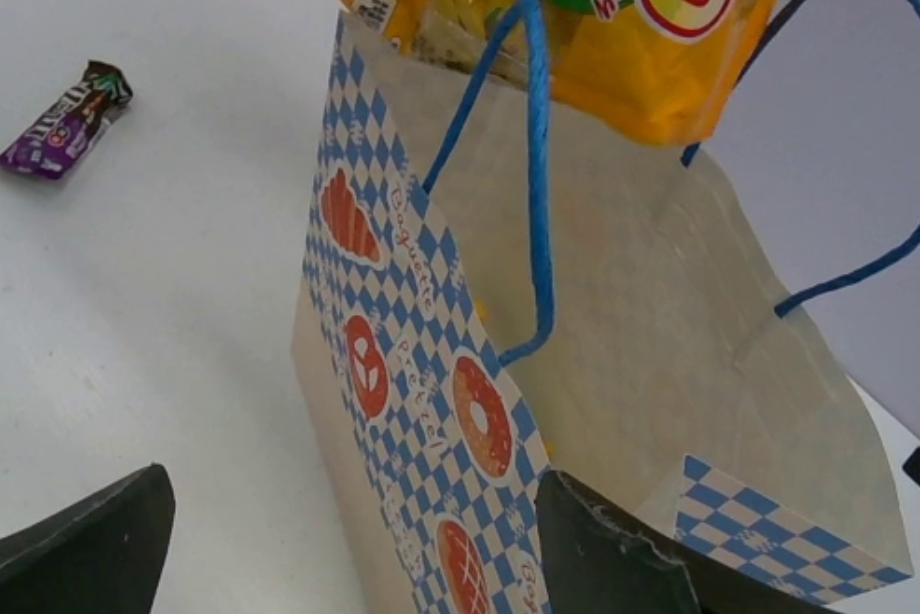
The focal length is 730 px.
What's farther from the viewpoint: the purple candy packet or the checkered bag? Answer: That's the purple candy packet.
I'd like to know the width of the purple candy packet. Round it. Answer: 4cm
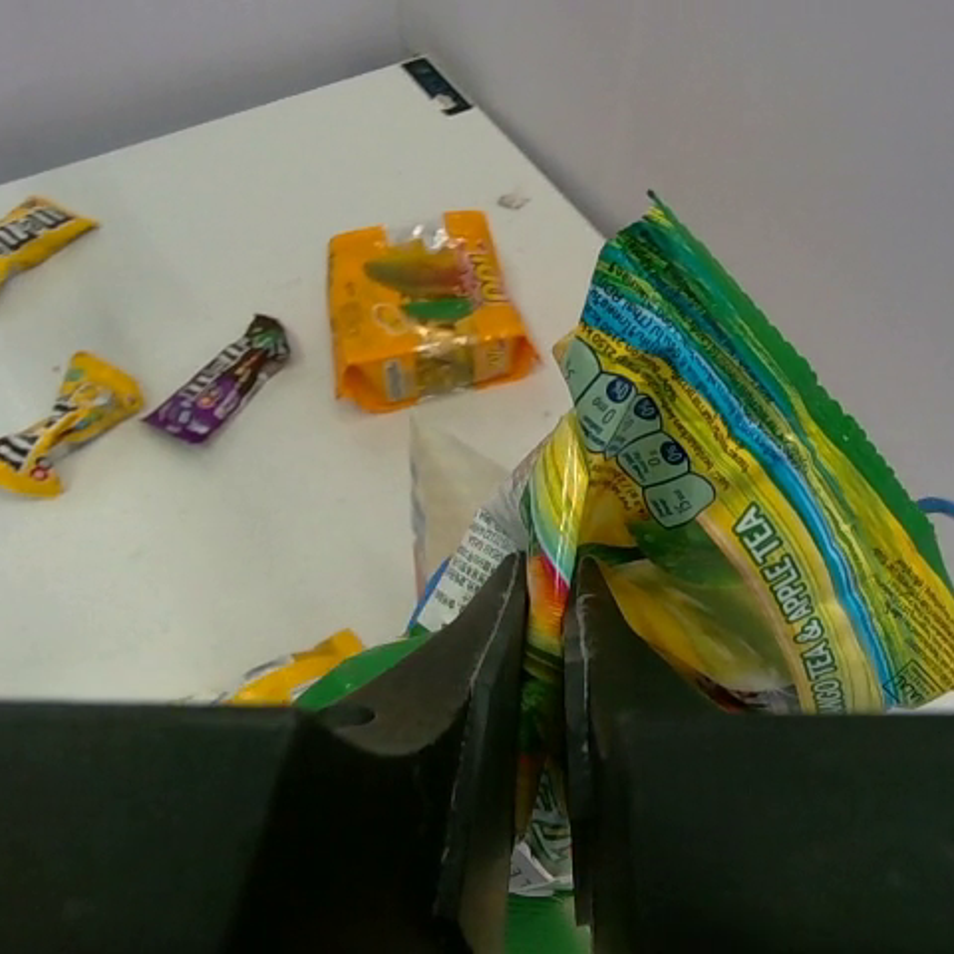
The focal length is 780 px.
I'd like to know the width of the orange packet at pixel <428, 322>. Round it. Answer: 14cm
